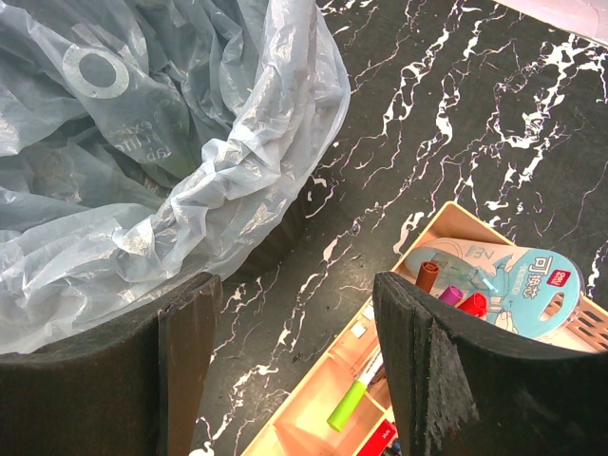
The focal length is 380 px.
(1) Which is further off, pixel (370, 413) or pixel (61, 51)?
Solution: pixel (370, 413)
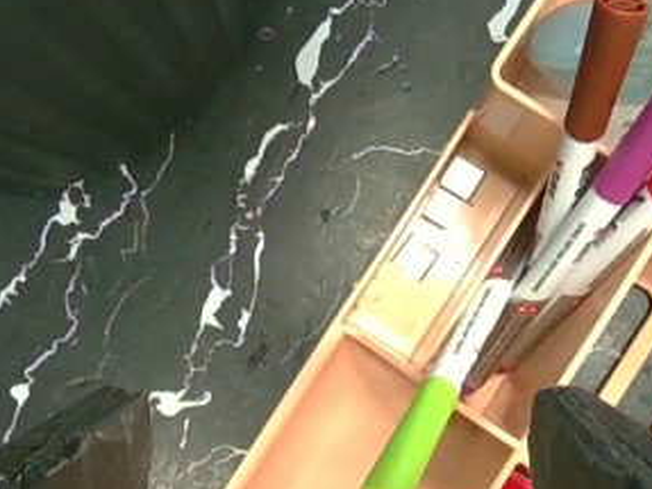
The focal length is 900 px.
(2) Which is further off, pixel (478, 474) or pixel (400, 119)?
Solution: pixel (400, 119)
